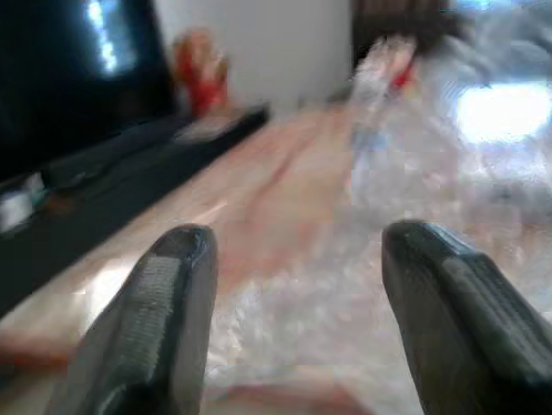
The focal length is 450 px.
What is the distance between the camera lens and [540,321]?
0.207 feet

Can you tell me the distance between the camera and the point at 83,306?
373mm

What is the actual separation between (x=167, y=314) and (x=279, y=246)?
36.2 centimetres

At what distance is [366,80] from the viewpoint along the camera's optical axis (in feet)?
1.460

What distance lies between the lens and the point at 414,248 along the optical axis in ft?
0.272

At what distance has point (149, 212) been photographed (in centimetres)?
59.9

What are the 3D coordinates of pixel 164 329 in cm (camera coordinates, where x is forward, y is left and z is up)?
(6.1, 1.5, -1.6)

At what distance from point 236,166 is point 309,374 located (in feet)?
1.643

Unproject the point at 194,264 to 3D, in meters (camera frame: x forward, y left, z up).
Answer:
(0.075, 0.014, -0.009)

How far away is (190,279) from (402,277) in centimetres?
4.3

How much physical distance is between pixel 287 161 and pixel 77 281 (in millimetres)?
376

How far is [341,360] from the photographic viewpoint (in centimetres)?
27.9

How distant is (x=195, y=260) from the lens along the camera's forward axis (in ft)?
0.250

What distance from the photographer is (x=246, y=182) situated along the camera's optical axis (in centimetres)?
65.1

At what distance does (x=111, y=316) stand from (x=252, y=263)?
0.339 meters

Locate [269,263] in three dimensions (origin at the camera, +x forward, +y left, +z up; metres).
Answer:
(0.395, 0.006, -0.049)

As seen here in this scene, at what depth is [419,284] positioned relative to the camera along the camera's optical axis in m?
0.080
